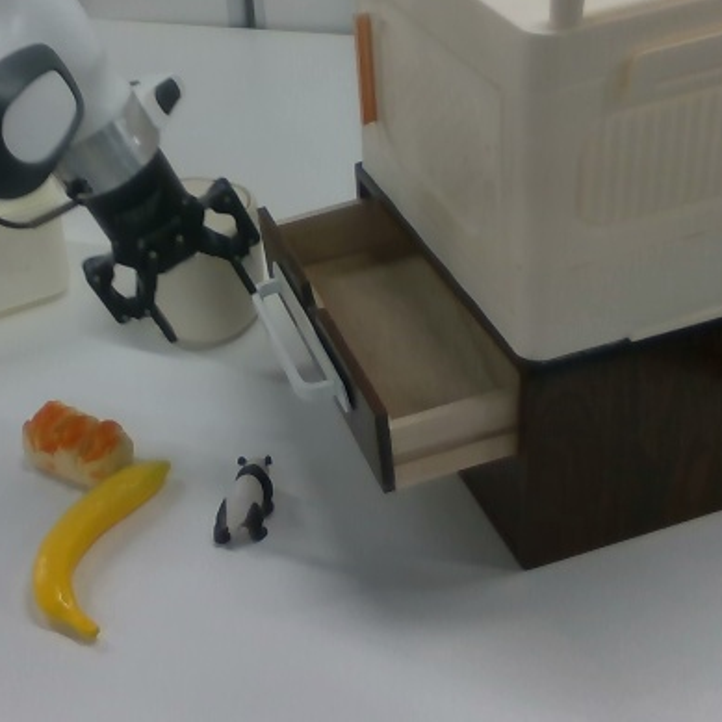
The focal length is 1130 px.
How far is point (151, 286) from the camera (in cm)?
92.5
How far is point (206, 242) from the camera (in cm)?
91.8
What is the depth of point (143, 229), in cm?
87.3
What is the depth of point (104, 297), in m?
0.924
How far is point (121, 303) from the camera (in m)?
0.931
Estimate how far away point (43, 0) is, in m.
0.766
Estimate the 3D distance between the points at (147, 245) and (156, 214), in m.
0.048
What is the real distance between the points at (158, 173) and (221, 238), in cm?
10.8
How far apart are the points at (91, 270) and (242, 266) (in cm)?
12.9
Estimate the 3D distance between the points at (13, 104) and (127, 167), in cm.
13.2
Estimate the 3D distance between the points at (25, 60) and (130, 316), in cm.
26.8
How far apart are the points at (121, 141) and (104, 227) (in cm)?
8.4
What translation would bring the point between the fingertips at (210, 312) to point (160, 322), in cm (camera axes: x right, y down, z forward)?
-4.2, 0.7, -2.3
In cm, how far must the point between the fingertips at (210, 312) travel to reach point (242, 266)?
5.4
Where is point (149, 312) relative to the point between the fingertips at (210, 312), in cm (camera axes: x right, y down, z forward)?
-5.1, -0.1, -3.4
